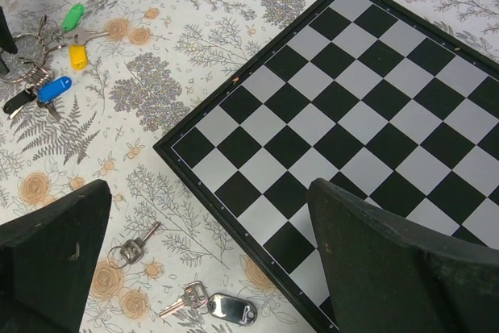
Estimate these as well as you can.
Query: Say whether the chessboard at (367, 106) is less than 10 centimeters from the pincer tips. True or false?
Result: false
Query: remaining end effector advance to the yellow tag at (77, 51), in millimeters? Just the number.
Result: 326
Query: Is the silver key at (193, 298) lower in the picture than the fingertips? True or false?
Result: true
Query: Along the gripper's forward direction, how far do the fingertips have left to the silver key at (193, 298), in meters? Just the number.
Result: 0.022
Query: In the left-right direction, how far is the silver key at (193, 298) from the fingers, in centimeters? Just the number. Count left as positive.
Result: 1.6
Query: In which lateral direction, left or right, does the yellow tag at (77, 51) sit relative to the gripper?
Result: left
